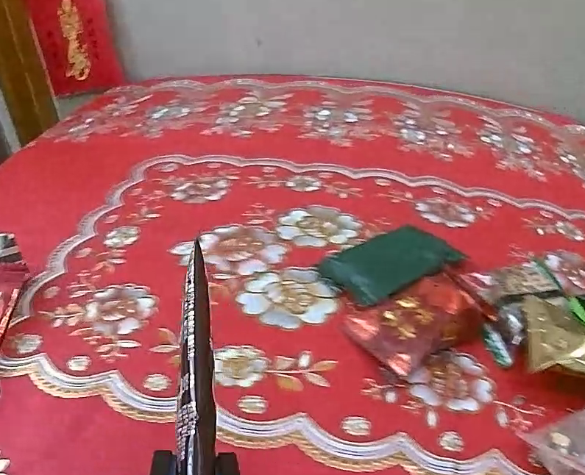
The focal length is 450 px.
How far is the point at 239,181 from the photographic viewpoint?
1.273ft

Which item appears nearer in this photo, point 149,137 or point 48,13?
point 149,137

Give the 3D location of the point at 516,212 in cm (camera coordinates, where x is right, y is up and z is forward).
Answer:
(19.5, 3.2, 36.0)

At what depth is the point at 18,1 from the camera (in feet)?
2.083

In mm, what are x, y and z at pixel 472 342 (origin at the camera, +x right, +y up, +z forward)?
(105, -53, 241)

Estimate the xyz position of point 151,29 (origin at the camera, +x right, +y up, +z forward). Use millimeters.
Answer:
(-206, 354, 667)

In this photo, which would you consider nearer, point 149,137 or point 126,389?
point 126,389

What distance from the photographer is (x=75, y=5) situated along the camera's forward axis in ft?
2.121

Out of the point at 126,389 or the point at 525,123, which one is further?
the point at 525,123

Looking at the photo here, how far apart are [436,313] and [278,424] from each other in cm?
10.1

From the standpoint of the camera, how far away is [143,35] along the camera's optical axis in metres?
0.676

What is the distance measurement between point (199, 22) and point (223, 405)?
62.6cm

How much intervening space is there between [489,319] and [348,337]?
0.083 meters

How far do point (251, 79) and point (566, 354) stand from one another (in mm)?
579

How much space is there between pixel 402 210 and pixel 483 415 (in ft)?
0.602

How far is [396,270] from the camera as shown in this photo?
278 mm

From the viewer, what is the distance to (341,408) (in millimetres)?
206

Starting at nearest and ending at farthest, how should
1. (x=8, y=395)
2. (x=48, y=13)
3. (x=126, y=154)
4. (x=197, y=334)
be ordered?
(x=197, y=334), (x=8, y=395), (x=126, y=154), (x=48, y=13)

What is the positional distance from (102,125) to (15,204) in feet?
0.636

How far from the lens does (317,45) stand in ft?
2.119

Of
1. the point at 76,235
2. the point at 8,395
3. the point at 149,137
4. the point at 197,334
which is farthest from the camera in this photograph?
the point at 149,137

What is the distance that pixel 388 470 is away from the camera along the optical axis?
179 mm

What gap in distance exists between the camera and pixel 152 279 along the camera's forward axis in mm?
283
